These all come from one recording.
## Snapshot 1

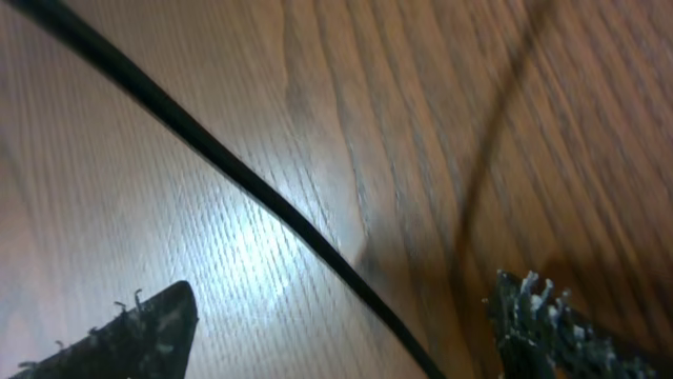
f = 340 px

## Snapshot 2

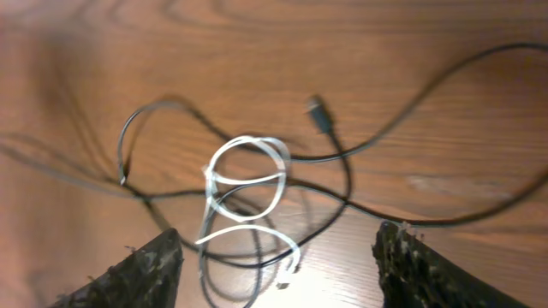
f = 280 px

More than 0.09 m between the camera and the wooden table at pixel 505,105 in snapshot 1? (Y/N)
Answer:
Y
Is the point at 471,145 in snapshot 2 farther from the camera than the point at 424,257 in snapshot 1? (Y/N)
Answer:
Y
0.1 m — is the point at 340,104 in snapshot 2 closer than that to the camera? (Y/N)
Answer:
N
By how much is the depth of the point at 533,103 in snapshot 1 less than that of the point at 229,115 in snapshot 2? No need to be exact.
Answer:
0.23 m
